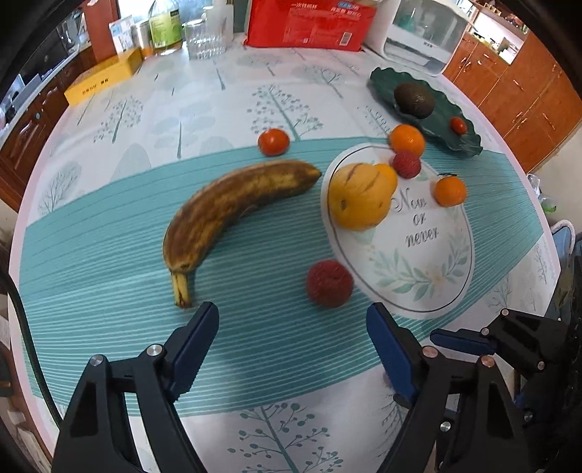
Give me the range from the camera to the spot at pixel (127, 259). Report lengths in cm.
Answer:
15.7 cm
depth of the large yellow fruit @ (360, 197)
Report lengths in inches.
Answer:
5.9 in
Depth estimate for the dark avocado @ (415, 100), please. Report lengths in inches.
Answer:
9.2 in
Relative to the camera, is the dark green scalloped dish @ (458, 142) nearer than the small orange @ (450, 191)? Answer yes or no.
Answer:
No
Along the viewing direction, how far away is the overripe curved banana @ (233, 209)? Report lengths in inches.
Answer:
6.1 in
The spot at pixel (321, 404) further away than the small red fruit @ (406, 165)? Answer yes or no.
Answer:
No
